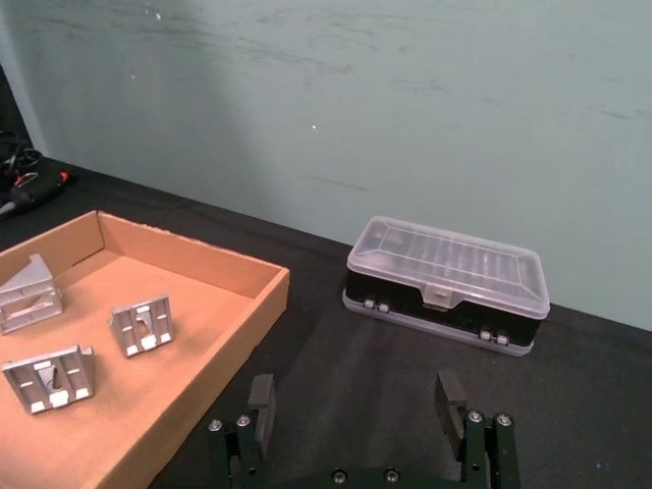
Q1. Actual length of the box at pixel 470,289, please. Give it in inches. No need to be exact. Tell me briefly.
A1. 6 inches end to end.

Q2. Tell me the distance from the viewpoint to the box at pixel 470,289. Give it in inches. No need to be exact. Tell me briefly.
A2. The depth is 12 inches.

